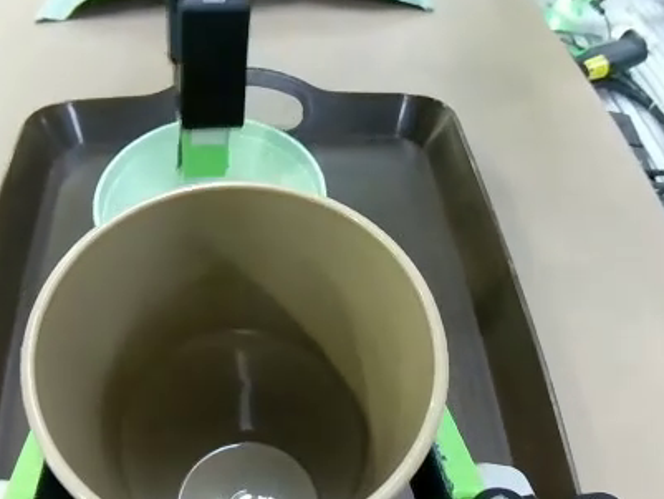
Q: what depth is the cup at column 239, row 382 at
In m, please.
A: Relative to the camera, the cup at column 239, row 382 sits at a depth of 0.185 metres.
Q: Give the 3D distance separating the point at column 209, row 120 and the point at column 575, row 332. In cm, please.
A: The distance from the point at column 209, row 120 to the point at column 575, row 332 is 23.3 centimetres.
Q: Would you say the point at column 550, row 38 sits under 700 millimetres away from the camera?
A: Yep.
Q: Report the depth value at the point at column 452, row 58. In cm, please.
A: From the lens, the point at column 452, row 58 is about 48.5 centimetres away.
